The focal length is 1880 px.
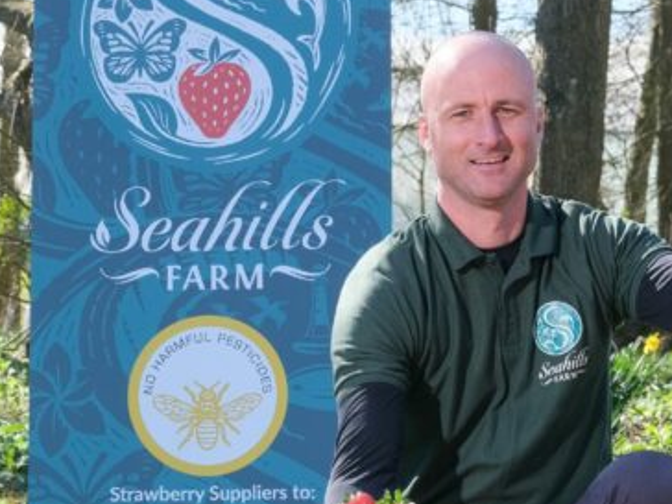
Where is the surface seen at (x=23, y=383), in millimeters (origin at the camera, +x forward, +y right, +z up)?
(10554, -1762, -738)

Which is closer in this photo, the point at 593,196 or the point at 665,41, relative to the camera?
the point at 593,196

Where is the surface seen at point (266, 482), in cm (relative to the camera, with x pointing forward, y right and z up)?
(505, -19, -62)

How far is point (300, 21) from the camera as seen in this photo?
16.6 ft

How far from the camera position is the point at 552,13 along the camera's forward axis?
8961 millimetres

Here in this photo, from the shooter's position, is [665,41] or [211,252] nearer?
[211,252]

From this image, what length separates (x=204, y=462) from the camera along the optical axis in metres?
5.06

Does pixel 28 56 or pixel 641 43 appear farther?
pixel 641 43

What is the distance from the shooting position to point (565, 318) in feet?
11.4

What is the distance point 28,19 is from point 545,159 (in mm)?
3016

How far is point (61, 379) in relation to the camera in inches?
199

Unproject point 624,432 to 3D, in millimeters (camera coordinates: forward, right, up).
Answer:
(8655, 1334, -835)

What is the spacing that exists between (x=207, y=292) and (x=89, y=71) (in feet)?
2.22

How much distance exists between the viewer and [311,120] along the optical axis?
5.07m

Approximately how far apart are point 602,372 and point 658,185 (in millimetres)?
14240

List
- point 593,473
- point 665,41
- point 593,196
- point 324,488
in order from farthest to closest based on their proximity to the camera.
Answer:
point 665,41, point 593,196, point 324,488, point 593,473

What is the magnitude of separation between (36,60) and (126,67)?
24 centimetres

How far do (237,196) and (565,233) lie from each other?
64.6 inches

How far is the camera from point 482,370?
3445 millimetres

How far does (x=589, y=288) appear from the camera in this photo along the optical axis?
11.5 feet

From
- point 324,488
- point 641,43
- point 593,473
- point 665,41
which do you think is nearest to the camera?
point 593,473

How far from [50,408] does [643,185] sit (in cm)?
1227

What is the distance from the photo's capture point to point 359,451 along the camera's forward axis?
10.6ft
